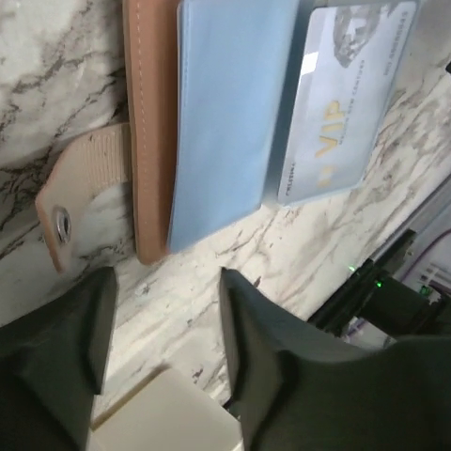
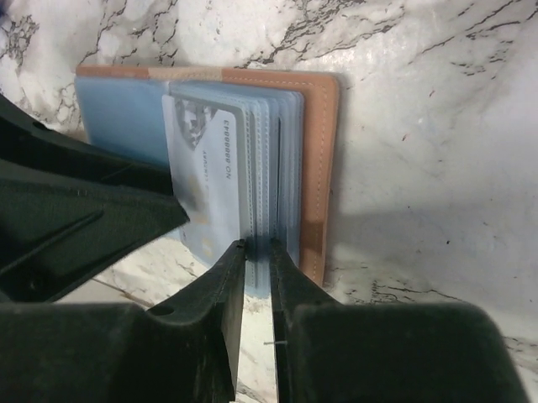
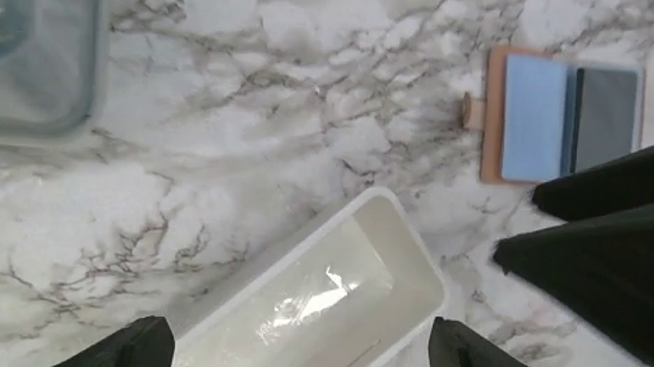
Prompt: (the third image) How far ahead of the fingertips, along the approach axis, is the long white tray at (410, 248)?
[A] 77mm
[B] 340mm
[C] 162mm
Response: C

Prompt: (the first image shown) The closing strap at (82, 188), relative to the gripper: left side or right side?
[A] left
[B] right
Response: A

